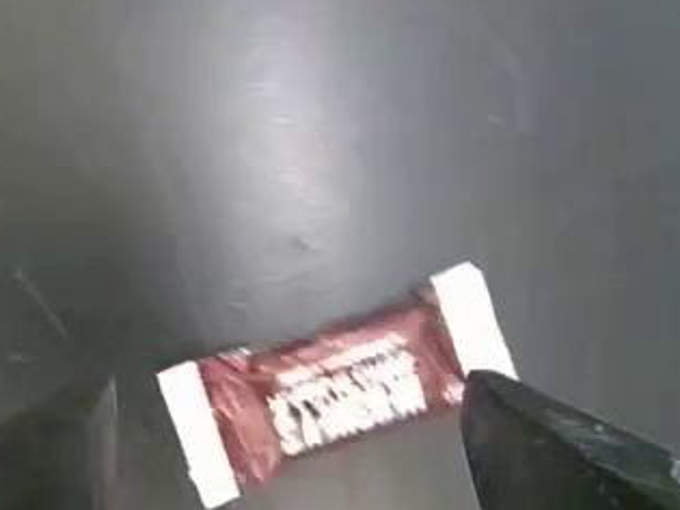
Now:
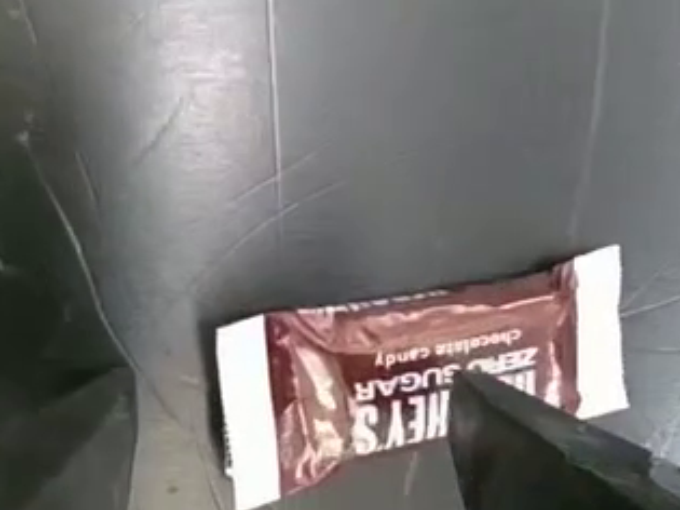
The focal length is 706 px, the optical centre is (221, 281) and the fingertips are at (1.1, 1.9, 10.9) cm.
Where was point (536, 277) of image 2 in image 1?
[401, 300]
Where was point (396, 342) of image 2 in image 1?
[299, 365]
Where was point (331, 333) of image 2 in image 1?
[247, 367]
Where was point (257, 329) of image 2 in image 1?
[191, 371]
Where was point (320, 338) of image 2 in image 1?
[240, 371]
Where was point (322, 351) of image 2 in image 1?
[244, 380]
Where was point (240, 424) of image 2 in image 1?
[190, 440]
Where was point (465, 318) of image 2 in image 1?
[352, 339]
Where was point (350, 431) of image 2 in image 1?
[277, 436]
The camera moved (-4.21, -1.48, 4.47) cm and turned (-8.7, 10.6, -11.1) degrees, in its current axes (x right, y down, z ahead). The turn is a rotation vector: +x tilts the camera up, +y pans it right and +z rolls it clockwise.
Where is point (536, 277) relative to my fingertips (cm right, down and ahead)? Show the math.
Same point in image 1: (401, 300)
Lens distortion: small
Without the rotation = (401, 300) rotated by (8.7, -10.6, 11.1) degrees = (271, 215)
Disparity in x = 271 − 536 = -265 px
Pixels from centre = 271 − 221 = 50 px
Depth = (focal length × move right − pixels from centre × move ahead) ÷ disparity = (706 × (-4.21) − 50 × 4.47) ÷ (-265) = (-2972.26 − 223.5) ÷ (-265) = -3195.76 ÷ (-265) = 12.1 cm
Right of the camera = (x − centre x) × depth ÷ focal length = (536 − 221) × 12.1 ÷ 706 = 5.4 cm
Down from the camera = (y − centre y) × depth ÷ focal length = (277 − 281) × 12.1 ÷ 706 = -0.1 cm
From the fingertips = (right, down, depth) − fingertips = (5.4, -0.1, 12.1) − (1.1, 1.9, 10.9) = (4.3, -2.0, 1.2) cm
Between the fingers? no
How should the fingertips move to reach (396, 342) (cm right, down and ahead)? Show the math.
Same point in image 1: (299, 365)
Lens distortion: small
Without the rotation = (299, 365) rotated by (8.7, -10.6, 11.1) degrees = (161, 258)
Disparity in x = 161 − 396 = -235 px
Pixels from centre = 161 − 221 = -60 px
Depth = (focal length × move right − pixels from centre × move ahead) ÷ disparity = (706 × (-4.21) − (-60) × 4.47) ÷ (-235) = (-2972.26 − (-268.2)) ÷ (-235) = -2704.06 ÷ (-235) = 11.5 cm
Right of the camera = (x − centre x) × depth ÷ focal length = (396 − 221) × 11.5 ÷ 706 = 2.9 cm
Down from the camera = (y − centre y) × depth ÷ focal length = (342 − 281) × 11.5 ÷ 706 = 1.0 cm
From the fingertips = (right, down, depth) − fingertips = (2.9, 1.0, 11.5) − (1.1, 1.9, 10.9) = (1.8, -0.9, 0.6) cm
Between the fingers? maybe
